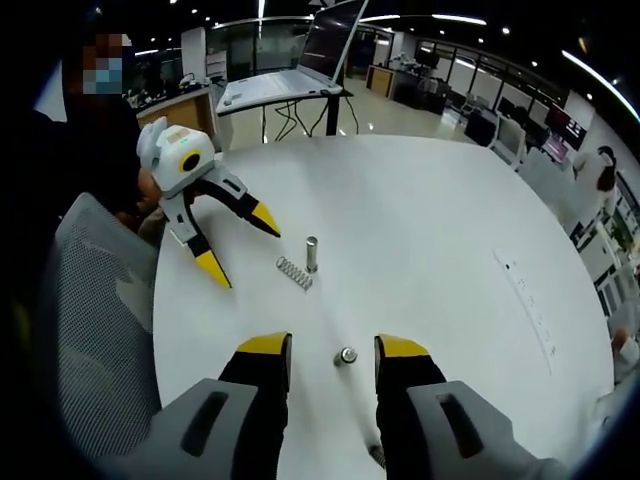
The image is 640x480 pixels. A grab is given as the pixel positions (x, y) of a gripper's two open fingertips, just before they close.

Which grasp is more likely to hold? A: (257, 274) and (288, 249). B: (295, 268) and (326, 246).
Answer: B

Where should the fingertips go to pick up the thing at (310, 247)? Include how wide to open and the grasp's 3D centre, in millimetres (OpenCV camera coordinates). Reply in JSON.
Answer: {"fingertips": [[303, 266], [320, 248]], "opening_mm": 32, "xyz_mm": [-19, 16, 248]}

